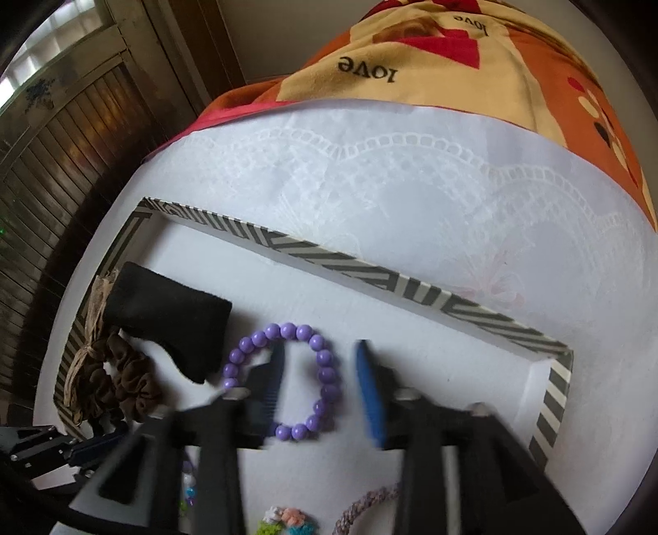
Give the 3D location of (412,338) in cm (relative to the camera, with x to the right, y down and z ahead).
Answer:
(5.2, 3.2, 13.0)

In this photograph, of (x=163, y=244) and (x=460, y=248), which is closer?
(x=460, y=248)

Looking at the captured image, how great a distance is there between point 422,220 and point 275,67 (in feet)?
1.783

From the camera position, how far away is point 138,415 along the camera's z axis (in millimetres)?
124

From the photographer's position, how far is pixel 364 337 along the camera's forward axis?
136 mm

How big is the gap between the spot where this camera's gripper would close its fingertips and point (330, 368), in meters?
0.011

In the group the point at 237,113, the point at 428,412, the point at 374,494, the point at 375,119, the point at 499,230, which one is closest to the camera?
the point at 428,412

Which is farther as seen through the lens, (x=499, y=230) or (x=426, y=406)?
(x=499, y=230)

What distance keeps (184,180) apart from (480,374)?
0.927 ft

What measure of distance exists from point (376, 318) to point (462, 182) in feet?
0.335

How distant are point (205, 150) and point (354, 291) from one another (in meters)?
0.192

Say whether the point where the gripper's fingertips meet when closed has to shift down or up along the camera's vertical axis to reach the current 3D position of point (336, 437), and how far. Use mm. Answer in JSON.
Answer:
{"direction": "down", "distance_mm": 47}

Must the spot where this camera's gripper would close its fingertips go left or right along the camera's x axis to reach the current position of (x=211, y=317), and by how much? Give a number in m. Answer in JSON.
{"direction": "left", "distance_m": 0.061}

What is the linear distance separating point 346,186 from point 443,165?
2.67 inches

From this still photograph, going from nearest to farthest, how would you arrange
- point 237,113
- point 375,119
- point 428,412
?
point 428,412, point 375,119, point 237,113

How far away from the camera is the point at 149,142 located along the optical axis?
0.365m

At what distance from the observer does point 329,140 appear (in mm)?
166

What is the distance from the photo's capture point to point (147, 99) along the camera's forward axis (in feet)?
1.011

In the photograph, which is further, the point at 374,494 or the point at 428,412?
the point at 374,494

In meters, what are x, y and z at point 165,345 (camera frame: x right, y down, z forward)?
(-0.096, 0.040, 0.134)

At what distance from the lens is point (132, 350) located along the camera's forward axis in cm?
14.7

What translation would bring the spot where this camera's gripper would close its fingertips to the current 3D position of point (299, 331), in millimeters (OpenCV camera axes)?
(-11, -9, 9)

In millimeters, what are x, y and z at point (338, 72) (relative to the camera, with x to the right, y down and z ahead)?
(19, -188, 169)

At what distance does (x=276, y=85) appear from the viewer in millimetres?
188

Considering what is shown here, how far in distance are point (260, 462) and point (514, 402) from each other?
15.3 centimetres

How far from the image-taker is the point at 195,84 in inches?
14.84

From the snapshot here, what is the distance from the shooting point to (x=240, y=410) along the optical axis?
74mm
